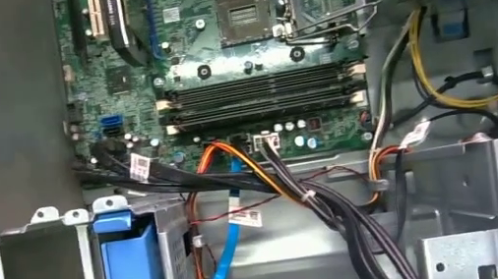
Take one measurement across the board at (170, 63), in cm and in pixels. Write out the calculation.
True size ≈ 24.4 cm
Edges: (64, 75), (362, 42)
Size in pixels = √((362 − 64)² + (75 − 42)²) = 300 px
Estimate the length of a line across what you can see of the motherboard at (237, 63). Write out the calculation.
True size ≈ 24.4 cm
Edges: (63, 63), (364, 63)
Size in pixels = 364 − 63 = 301 px
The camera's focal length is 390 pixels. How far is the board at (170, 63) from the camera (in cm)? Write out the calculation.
Depth = focal length × true size / size in pixels = 390 × 24.4 / 300 = 31.7 cm
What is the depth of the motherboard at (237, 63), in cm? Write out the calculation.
Depth = focal length × true size / size in pixels = 390 × 24.4 / 301 = 31.6 cm
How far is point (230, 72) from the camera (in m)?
0.316
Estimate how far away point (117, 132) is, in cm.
32.4
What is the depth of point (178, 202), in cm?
26.1
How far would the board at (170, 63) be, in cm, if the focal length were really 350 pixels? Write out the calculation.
Depth = focal length × true size / size in pixels = 350 × 24.4 / 300 = 28.5 cm
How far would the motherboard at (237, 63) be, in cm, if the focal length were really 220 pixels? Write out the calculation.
Depth = focal length × true size / size in pixels = 220 × 24.4 / 301 = 17.8 cm
